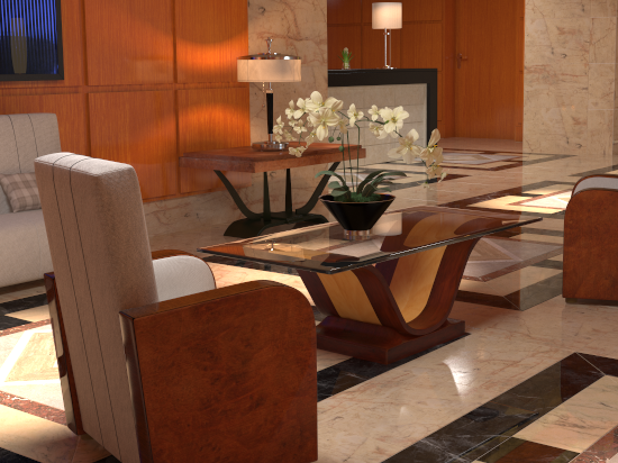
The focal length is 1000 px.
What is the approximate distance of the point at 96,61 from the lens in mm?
6614

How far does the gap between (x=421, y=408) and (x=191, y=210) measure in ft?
13.8

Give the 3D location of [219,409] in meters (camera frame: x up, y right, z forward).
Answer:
(-0.49, -0.25, 2.80)

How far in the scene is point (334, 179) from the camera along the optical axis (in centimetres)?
1058

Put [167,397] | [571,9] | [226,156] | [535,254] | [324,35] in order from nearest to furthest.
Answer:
[167,397]
[535,254]
[226,156]
[324,35]
[571,9]

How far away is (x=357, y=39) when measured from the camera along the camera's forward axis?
16793mm

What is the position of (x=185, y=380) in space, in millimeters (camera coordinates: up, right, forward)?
(-403, -333, 2731)

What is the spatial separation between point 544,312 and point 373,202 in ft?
4.11

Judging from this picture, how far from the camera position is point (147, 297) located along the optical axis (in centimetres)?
274

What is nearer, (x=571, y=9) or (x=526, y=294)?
(x=526, y=294)

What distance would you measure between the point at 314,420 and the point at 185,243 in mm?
4063

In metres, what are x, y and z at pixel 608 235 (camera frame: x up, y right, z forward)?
(-0.02, 1.49, 4.88)

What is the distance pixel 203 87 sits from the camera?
744 cm

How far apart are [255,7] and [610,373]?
190 inches

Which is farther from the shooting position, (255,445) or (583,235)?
(583,235)

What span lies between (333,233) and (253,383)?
62.0 inches

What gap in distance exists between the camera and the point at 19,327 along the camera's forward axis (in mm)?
4773

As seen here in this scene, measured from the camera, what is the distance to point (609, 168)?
447 inches

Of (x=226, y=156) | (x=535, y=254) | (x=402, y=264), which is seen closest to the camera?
(x=402, y=264)

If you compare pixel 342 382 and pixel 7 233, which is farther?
pixel 7 233

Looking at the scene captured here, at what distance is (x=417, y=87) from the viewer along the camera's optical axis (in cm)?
1265

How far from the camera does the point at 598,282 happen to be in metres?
4.94

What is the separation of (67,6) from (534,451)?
4.49m
